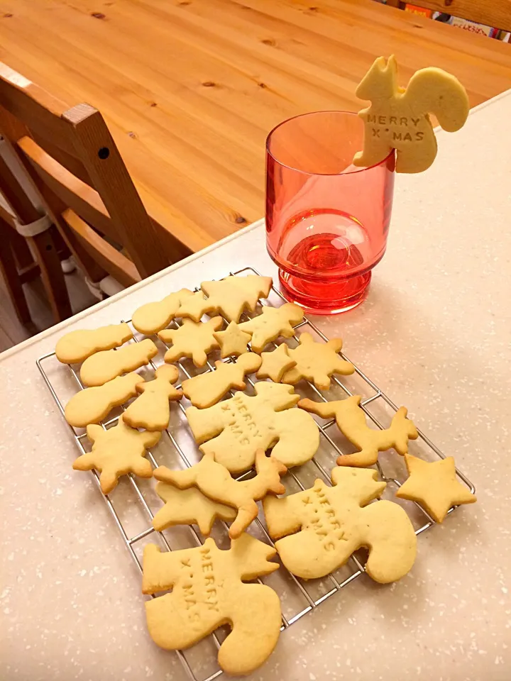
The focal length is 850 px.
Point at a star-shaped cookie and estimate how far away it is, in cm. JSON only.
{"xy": [189, 508], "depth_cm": 42.3}
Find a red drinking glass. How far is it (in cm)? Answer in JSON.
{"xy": [324, 211], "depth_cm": 53.7}
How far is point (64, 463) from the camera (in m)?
0.46
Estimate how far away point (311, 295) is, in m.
0.54
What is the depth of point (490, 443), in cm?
45.7
